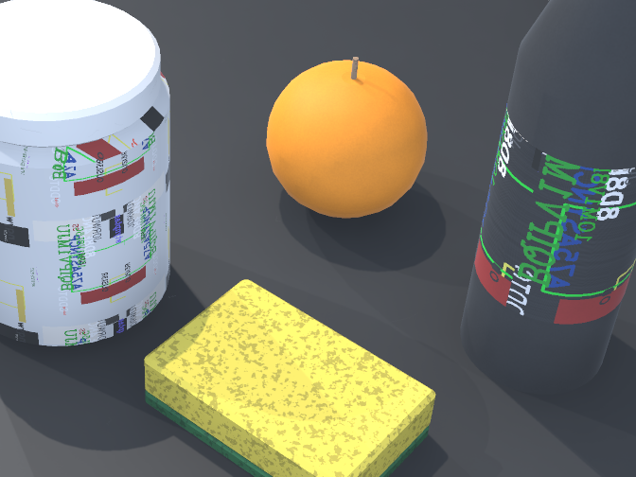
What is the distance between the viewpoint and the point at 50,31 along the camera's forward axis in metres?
0.486

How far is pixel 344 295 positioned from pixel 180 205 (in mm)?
91

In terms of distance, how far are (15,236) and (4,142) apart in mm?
39

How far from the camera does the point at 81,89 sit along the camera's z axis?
0.460m

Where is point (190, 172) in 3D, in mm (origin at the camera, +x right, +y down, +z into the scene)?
(-60, -31, 614)

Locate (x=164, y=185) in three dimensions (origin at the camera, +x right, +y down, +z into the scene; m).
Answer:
(-0.060, -0.021, 0.505)

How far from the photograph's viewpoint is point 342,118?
1.812ft

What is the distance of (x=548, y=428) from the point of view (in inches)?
20.14

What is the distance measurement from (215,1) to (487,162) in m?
0.193

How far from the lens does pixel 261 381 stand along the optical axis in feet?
1.589

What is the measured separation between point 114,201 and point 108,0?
0.897ft

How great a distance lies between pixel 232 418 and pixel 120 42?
14.5cm

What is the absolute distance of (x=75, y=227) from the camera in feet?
1.566

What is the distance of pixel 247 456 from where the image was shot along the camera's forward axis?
477 mm

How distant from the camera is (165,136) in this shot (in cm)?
49.1

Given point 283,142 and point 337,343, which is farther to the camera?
point 283,142

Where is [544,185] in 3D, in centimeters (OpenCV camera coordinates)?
(8.0, -1.9, 46.0)

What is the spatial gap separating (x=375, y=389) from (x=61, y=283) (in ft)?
0.410

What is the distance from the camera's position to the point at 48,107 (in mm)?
450
